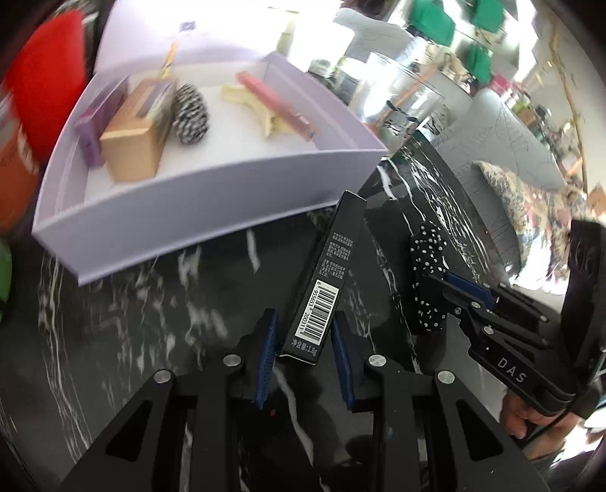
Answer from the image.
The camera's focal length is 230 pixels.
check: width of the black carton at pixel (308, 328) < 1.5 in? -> Yes
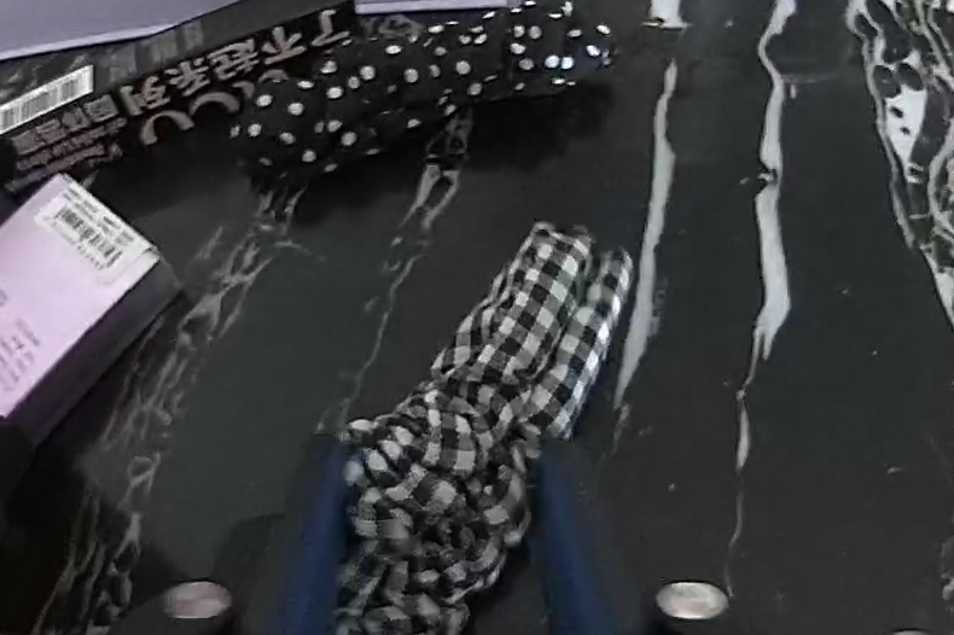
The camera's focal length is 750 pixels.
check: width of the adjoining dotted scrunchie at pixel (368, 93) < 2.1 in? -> Yes
